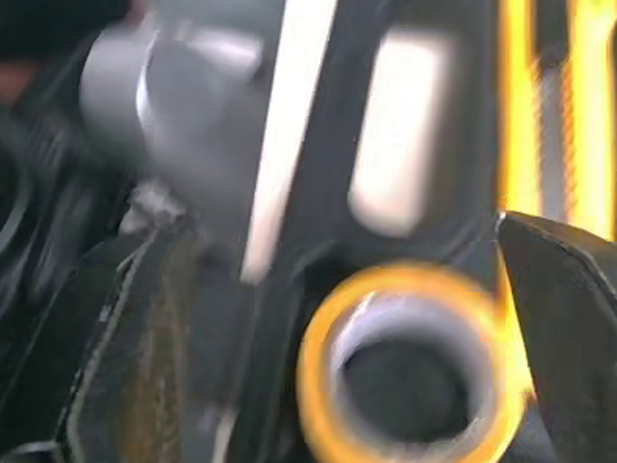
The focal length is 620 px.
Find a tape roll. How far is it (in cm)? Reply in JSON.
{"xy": [427, 303], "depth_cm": 14.4}
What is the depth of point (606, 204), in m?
0.157
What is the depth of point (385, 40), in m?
0.204
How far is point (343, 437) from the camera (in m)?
0.130
